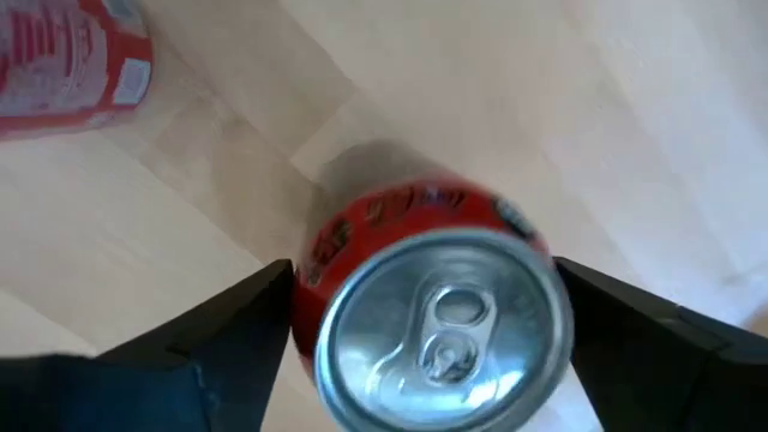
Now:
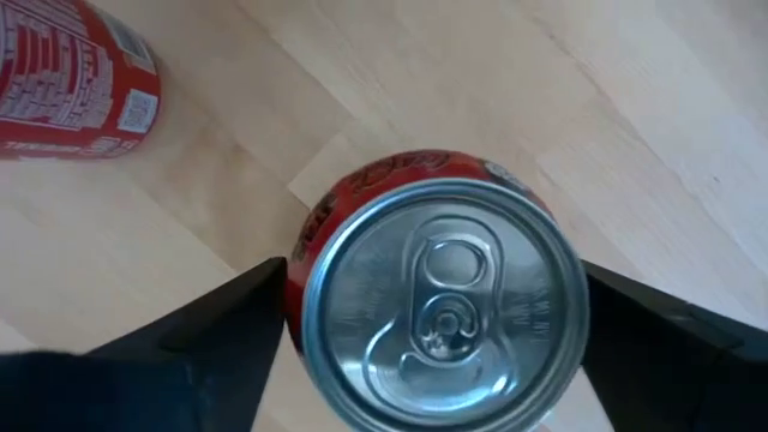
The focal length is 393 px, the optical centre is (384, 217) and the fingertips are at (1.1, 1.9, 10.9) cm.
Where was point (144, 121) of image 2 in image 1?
[138, 91]
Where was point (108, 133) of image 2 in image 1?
[104, 109]
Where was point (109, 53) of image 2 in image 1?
[101, 22]
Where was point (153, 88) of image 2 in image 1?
[145, 53]
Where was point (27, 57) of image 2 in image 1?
[22, 45]
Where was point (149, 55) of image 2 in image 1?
[138, 14]
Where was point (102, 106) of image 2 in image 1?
[98, 82]
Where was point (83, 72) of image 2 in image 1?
[78, 50]
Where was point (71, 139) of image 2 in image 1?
[68, 121]
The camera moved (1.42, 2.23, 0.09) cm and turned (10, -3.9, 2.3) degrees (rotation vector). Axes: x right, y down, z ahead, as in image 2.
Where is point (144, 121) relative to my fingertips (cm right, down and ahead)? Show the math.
In image 1: (138, 91)
Lens distortion: small
With the camera's turn undone = (138, 91) rotated by (-10, 3.9, -2.3) degrees = (179, 175)
Parallax in y = 175 - 121 = 54 px
Pixels from centre = 175 - 217 = -42 px
Depth = (focal length * move down - pixels from centre * move ahead) / parallax = (393 * 2.23 - (-42) * 0.09) / 54 = (876.39 - (-3.78)) / 54 = 880.17 / 54 = 16.3 cm
Right of the camera = (x - centre x) * depth / focal length = (144 - 384) * 16.3 / 393 = -10.0 cm
Down from the camera = (y - centre y) * depth / focal length = (121 - 217) * 16.3 / 393 = -4.0 cm
Offset = (right, down, depth) - fingertips = (-10.0, -4.0, 16.3) - (1.1, 1.9, 10.9) = (-11.1, -5.9, 5.4) cm
If I closed now, would that point be between the fingertips? no
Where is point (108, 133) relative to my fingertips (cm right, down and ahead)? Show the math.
In image 1: (104, 109)
Lens distortion: small
With the camera's turn undone = (104, 109) rotated by (-10, 3.9, -2.3) degrees = (147, 193)
Parallax in y = 193 - 133 = 60 px
Pixels from centre = 193 - 217 = -24 px
Depth = (focal length * move down - pixels from centre * move ahead) / parallax = (393 * 2.23 - (-24) * 0.09) / 60 = (876.39 - (-2.16)) / 60 = 878.55 / 60 = 14.6 cm
Right of the camera = (x - centre x) * depth / focal length = (108 - 384) * 14.6 / 393 = -10.3 cm
Down from the camera = (y - centre y) * depth / focal length = (133 - 217) * 14.6 / 393 = -3.1 cm
Offset = (right, down, depth) - fingertips = (-10.3, -3.1, 14.6) - (1.1, 1.9, 10.9) = (-11.4, -5.0, 3.7) cm
If I closed now, would that point be between the fingertips? no
